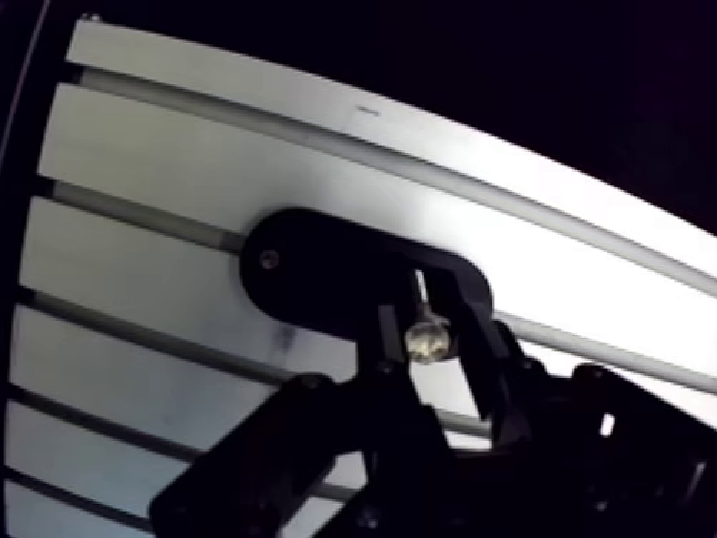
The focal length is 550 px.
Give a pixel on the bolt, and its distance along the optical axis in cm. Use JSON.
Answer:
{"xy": [427, 336], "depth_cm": 17.7}

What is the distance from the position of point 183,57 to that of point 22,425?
188 millimetres

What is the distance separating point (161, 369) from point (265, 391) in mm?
46

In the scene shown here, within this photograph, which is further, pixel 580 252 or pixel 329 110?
pixel 580 252

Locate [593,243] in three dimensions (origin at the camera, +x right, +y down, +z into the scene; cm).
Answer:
(10.8, -1.2, 23.7)

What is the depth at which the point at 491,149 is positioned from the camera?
22.1cm

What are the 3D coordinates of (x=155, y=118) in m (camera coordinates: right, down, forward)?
(-0.081, -0.061, 0.205)

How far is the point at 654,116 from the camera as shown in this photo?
0.740ft

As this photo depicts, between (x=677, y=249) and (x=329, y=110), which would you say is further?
(x=677, y=249)

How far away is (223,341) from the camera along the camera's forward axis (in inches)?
8.79

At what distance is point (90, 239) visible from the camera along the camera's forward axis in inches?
8.29

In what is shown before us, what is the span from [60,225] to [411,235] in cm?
14.8

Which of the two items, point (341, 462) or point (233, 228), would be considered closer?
point (233, 228)

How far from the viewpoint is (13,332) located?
0.214 metres

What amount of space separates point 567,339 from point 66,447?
24.4 cm

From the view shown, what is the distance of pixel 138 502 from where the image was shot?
0.235 meters

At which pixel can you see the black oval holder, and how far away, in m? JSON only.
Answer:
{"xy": [304, 268], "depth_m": 0.211}

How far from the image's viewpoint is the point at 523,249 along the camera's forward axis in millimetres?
229

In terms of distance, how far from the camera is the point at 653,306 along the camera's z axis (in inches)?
9.48
